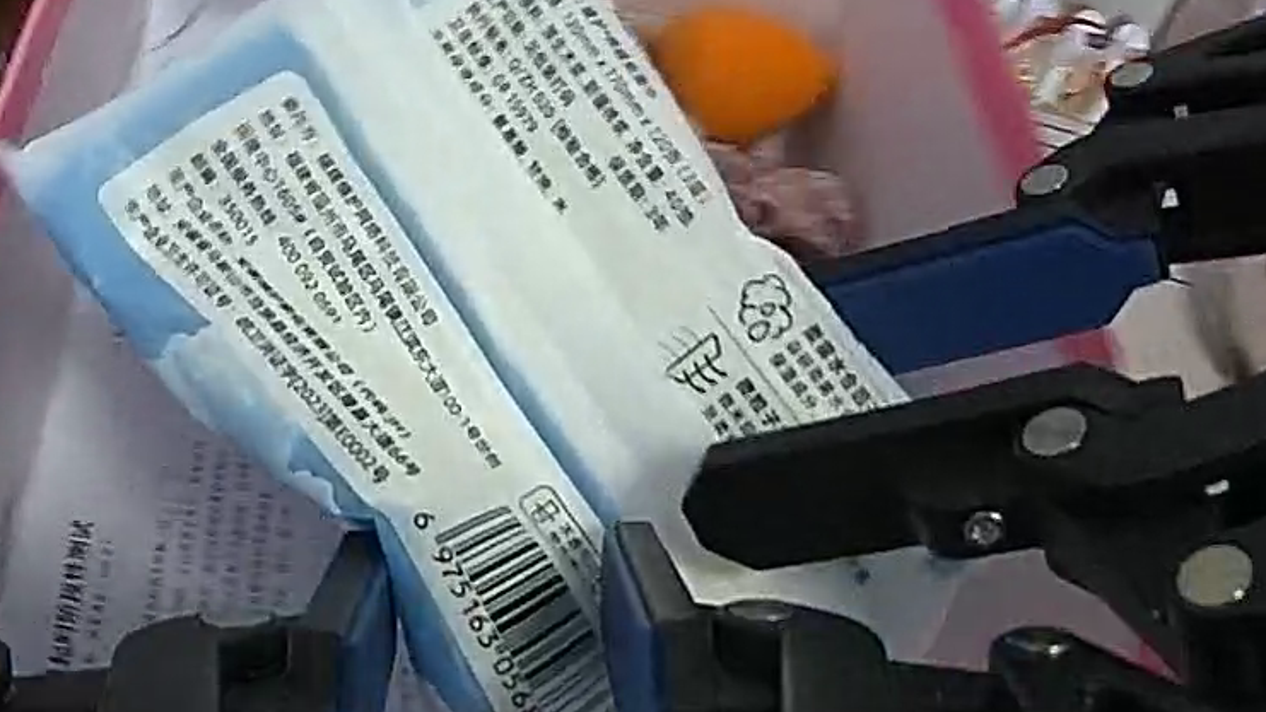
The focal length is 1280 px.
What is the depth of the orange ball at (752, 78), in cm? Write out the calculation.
True size ≈ 4.3 cm
Edges: (686, 12), (794, 120)
Size in pixels = √((794 − 686)² + (120 − 12)²) = 153 px
Depth = focal length × true size ÷ size in pixels = 1280 × 4.3 ÷ 153 = 36.0 cm
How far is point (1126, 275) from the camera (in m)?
0.153
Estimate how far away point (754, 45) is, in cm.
35.2
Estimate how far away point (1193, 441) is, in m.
0.109
